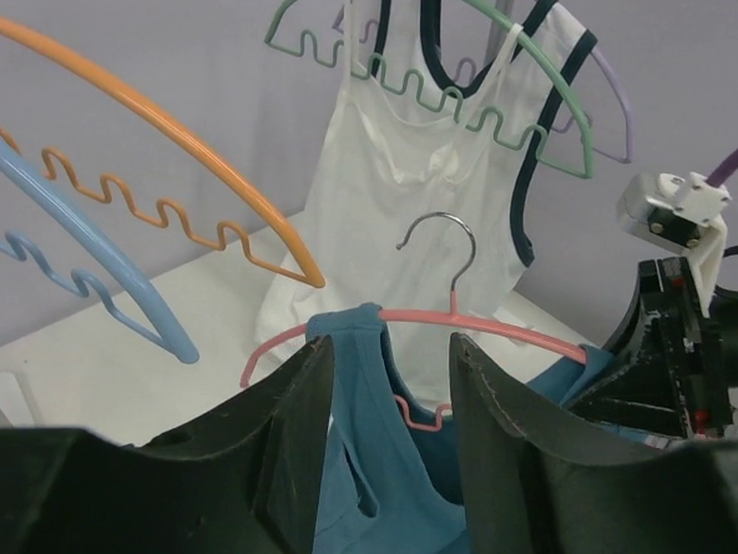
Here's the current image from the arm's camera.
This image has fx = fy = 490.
**Range to the spot at 96,61 (cm)? No need to be exact. Number only.**
59

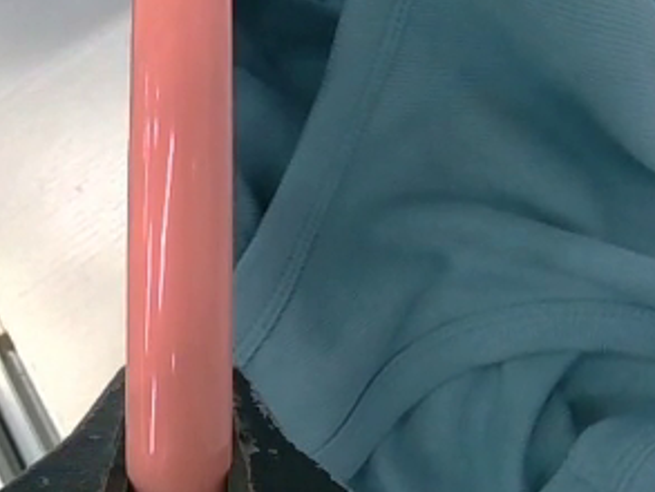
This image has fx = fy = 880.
**Range to the spot at 305,247 (cm)? No need to be exact. Number only.**
27

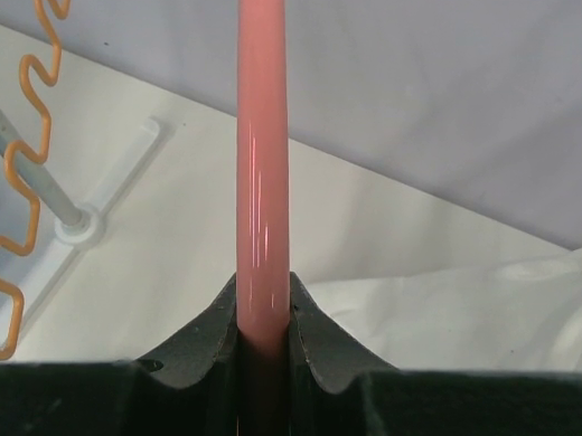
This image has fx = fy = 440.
**Range to the spot at 393,0 (cm)? No need to be exact. Number only.**
43

